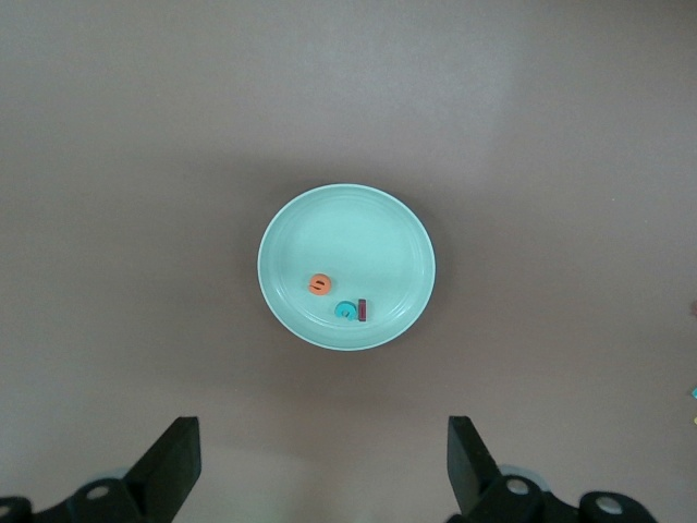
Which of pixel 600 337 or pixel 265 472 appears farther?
pixel 265 472

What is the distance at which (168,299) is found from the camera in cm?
51.7

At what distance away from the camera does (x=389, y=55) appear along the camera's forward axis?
42.1cm

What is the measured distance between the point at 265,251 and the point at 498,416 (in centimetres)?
37.3

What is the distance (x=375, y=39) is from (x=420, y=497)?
59.7 cm

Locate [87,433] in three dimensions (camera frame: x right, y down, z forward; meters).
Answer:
(-0.372, 0.235, 0.589)

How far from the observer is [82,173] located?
47.0 cm

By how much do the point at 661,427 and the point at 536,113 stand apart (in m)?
0.450

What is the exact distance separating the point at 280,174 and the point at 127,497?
0.395 metres

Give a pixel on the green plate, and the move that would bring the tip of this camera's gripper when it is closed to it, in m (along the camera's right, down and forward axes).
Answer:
(359,228), offset (0.019, -0.105, 0.312)

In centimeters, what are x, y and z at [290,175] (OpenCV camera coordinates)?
(-6.8, -9.9, 46.4)

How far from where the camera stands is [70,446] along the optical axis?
23.49 inches

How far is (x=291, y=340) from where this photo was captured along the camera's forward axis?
530mm

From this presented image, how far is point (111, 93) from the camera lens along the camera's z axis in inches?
17.36

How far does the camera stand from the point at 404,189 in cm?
46.5

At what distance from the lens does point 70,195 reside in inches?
18.83

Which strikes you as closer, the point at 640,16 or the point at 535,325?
the point at 640,16
